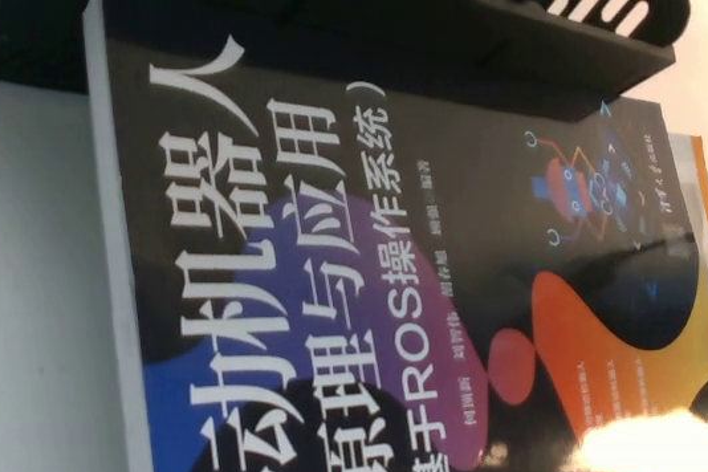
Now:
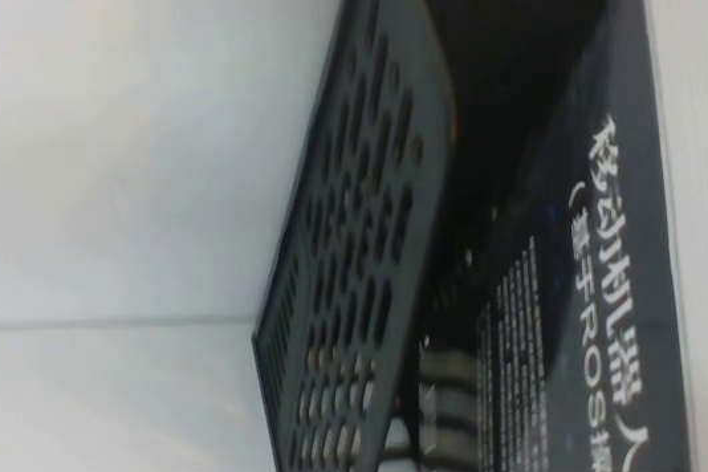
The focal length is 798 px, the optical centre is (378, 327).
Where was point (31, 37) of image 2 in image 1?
out of view
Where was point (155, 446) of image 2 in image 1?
out of view
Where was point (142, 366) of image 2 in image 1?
out of view
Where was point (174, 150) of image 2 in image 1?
out of view
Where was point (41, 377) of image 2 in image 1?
out of view
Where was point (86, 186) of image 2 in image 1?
out of view
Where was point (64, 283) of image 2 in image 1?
out of view
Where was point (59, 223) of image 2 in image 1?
out of view
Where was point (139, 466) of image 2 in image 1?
out of view
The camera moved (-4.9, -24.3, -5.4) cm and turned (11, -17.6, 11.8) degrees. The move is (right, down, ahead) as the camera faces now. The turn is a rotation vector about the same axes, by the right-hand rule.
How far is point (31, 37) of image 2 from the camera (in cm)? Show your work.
Match in image 1: out of view, so can't triangulate
Estimated depth ≈ 30.5 cm
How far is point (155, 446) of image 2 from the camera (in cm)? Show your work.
Match in image 1: out of view, so can't triangulate
Estimated depth ≈ 44.3 cm
